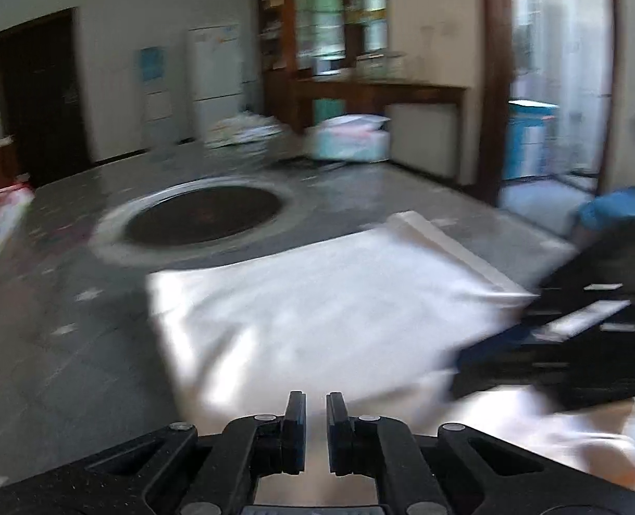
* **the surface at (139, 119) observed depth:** 150.5 inches
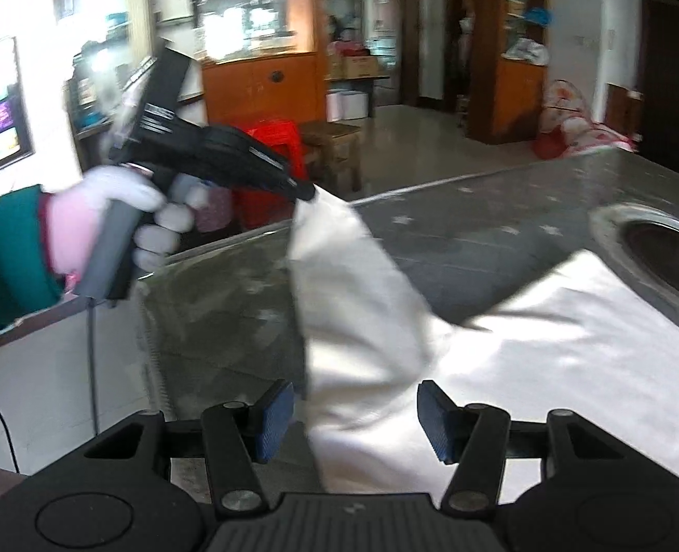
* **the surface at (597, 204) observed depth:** 19.2 inches
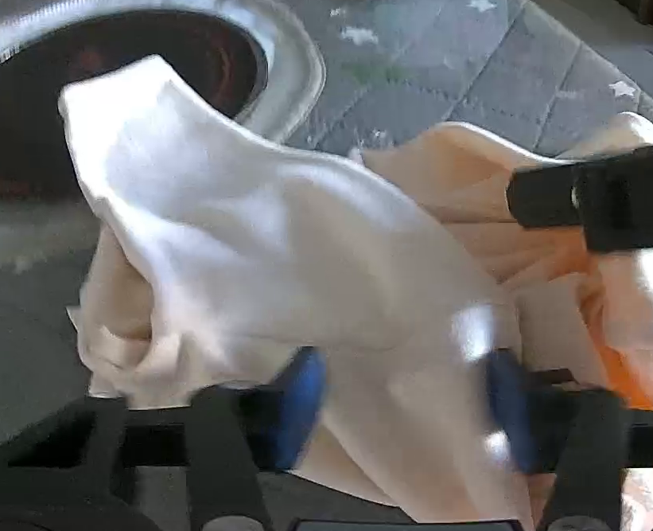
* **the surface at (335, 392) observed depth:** 7.0 inches
